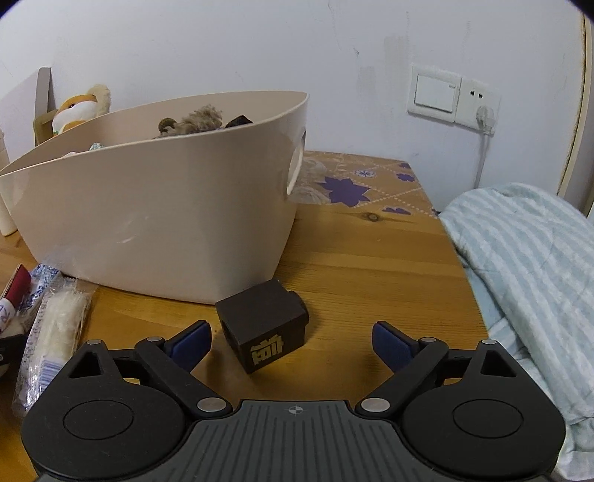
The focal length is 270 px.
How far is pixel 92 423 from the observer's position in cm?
4.0

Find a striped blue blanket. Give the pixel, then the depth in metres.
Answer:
(527, 267), 0.211 metres

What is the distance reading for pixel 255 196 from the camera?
13.2 centimetres

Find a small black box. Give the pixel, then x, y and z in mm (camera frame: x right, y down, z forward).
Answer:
(266, 323), at (-15, 32, 137)

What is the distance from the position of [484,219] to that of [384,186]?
0.139 m

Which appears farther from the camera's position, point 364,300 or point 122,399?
point 364,300

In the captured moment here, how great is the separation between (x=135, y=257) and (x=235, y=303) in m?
0.071

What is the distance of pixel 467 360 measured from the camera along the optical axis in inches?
3.01

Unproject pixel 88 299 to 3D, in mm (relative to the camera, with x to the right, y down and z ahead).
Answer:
(-166, 32, 174)

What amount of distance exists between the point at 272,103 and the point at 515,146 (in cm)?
45.7

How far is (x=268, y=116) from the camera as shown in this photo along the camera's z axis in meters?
0.264

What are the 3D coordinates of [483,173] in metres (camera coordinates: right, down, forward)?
(0.354, -0.163, 0.417)

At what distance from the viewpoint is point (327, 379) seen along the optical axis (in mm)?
146

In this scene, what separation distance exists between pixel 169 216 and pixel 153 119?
0.248 meters

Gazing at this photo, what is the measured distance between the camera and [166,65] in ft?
1.210

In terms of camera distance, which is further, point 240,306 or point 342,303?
point 342,303

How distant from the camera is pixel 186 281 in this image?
0.527 ft

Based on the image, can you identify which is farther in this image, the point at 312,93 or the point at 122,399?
the point at 312,93

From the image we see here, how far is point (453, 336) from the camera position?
6.48 inches
